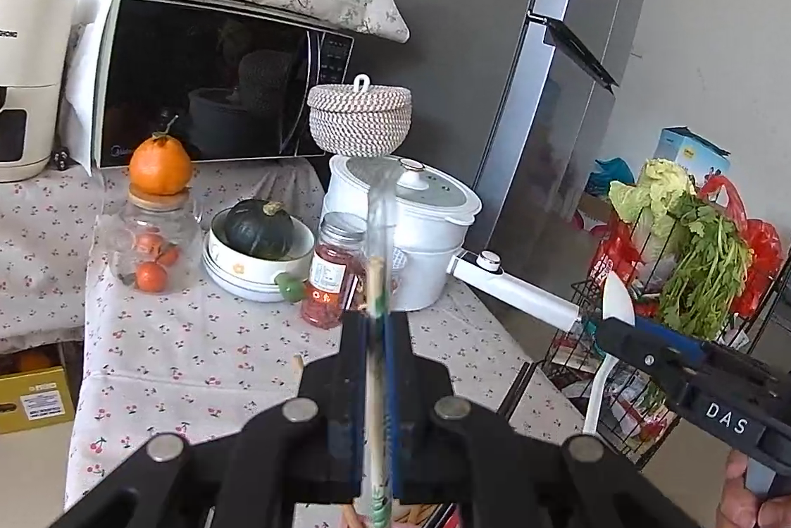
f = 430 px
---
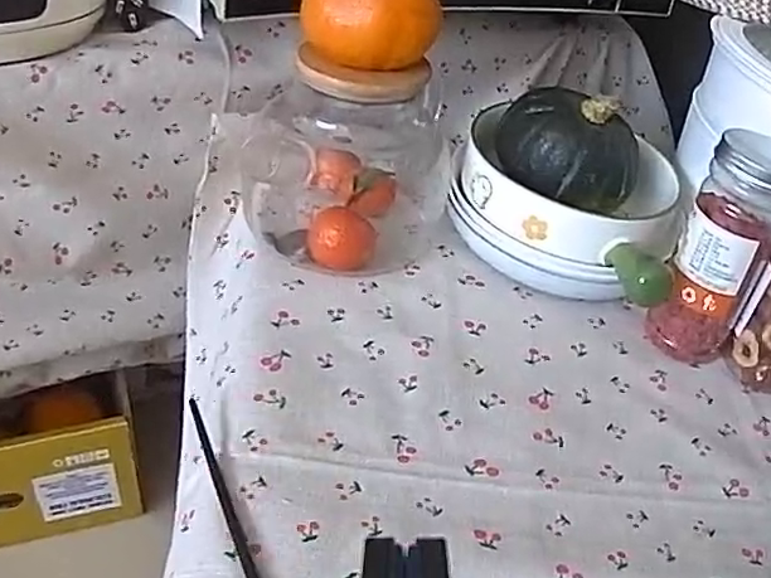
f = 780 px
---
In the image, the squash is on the right.
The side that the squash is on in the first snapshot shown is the left.
